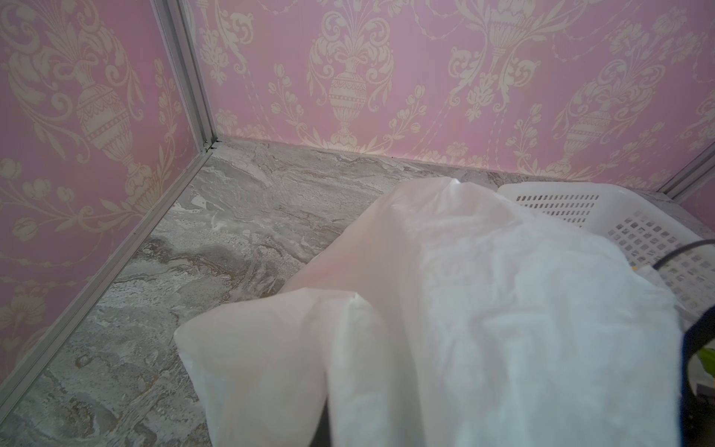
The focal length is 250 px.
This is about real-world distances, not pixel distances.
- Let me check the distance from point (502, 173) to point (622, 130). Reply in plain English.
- Best guess: 28.0 cm.
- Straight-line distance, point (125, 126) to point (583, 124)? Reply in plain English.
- roughly 90.9 cm
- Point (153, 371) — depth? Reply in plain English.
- It's roughly 25.8 cm from the lens.
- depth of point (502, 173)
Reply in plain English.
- I'd estimate 61.1 cm.
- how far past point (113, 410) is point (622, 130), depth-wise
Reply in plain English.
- Just about 35.0 cm.
